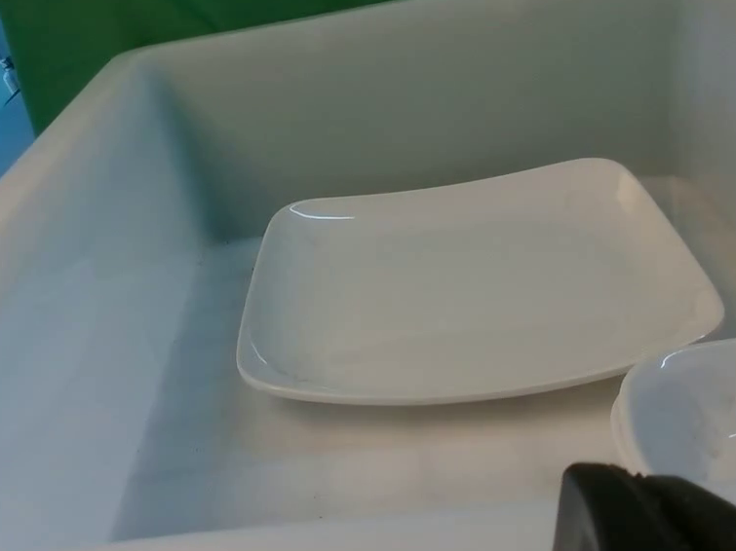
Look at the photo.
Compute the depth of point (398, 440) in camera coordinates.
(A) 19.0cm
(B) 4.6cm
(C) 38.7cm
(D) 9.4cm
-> C
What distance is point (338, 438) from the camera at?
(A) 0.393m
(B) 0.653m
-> A
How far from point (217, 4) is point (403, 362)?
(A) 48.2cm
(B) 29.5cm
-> B
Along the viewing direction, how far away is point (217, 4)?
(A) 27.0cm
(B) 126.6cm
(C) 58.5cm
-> C
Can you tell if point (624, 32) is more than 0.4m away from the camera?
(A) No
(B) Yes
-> B
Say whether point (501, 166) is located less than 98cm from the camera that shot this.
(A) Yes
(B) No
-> A
